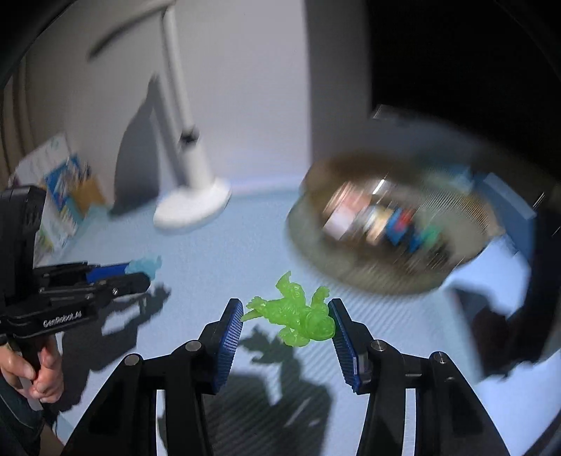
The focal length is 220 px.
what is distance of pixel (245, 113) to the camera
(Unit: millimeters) 361 millimeters
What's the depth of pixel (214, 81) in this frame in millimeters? 311 millimeters
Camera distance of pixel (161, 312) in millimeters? 223 millimeters
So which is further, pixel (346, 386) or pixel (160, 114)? pixel (160, 114)
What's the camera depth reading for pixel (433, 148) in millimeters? 368 millimeters
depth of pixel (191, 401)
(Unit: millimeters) 48 millimeters
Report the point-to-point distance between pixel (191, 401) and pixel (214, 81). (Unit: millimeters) 461 millimeters
